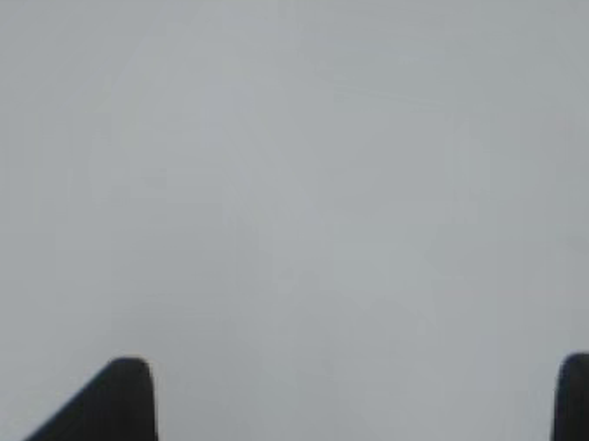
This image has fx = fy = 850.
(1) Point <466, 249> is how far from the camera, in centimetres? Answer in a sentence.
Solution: Point <466, 249> sits 46.3 centimetres from the camera.
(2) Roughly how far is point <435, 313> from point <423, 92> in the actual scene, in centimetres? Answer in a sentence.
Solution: In the real scene, point <435, 313> and point <423, 92> are separated by 17.8 centimetres, point to point.
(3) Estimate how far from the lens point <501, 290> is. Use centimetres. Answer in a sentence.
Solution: Seen from the camera, point <501, 290> lies at a depth of 44.3 centimetres.
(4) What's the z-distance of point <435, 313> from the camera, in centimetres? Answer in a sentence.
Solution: Point <435, 313> lies at roughly 43.6 centimetres from the camera.
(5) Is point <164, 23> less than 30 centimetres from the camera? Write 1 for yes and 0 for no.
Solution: 0
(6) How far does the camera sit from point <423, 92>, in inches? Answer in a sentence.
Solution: The distance from the camera to point <423, 92> is 21.8 inches.
